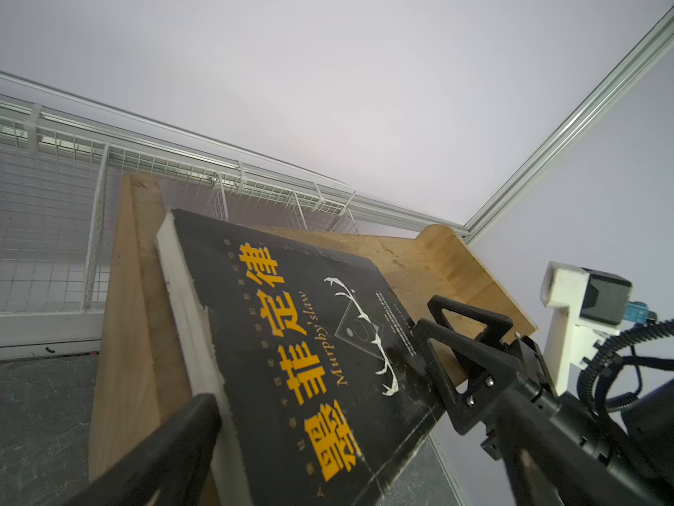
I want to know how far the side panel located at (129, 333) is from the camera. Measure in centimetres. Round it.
14 centimetres
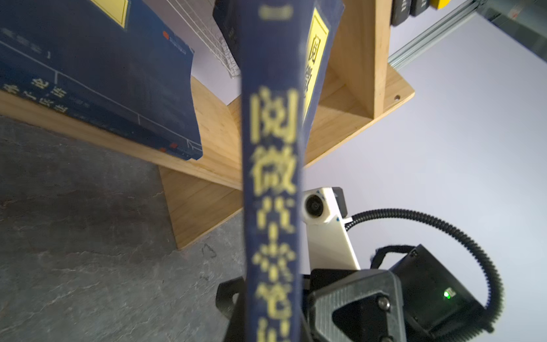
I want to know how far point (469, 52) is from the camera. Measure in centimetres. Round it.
69 centimetres
